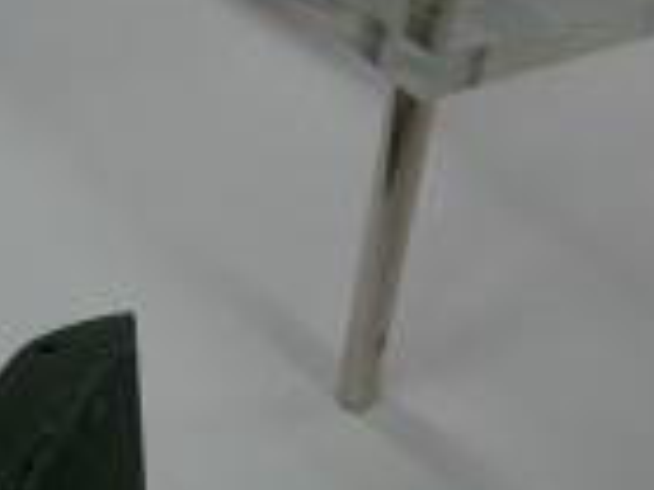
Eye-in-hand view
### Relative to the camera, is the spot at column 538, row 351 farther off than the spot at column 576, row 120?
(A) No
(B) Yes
(A) No

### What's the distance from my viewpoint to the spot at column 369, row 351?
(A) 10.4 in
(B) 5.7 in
(B) 5.7 in

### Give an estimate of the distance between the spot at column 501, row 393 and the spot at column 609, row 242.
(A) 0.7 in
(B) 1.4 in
(B) 1.4 in

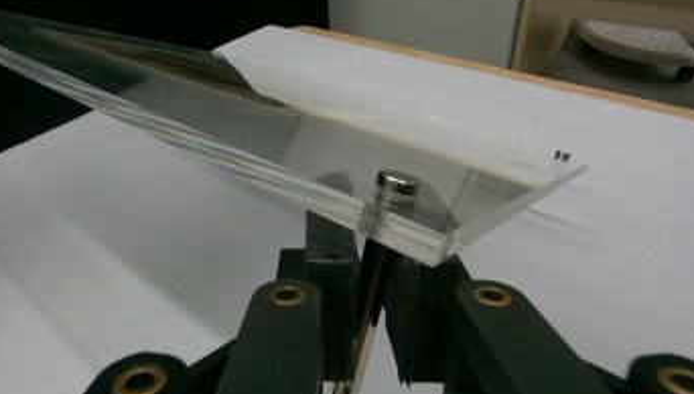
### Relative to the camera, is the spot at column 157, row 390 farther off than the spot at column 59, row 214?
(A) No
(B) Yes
(A) No

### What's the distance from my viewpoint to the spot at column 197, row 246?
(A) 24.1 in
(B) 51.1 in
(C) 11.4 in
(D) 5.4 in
(C) 11.4 in

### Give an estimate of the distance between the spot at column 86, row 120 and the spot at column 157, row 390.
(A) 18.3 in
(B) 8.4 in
(A) 18.3 in

